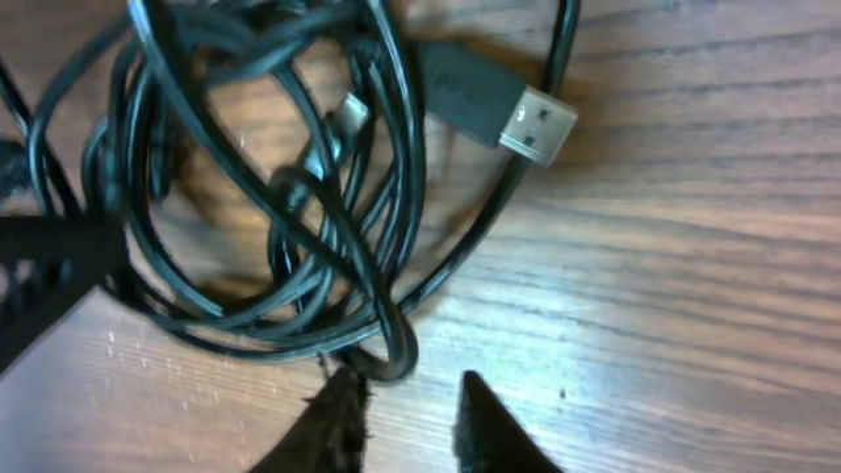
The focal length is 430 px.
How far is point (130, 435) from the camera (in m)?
0.24
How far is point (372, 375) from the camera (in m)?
0.15
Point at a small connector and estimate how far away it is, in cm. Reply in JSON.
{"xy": [480, 97], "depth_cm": 9.4}
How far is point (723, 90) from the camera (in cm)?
9.6
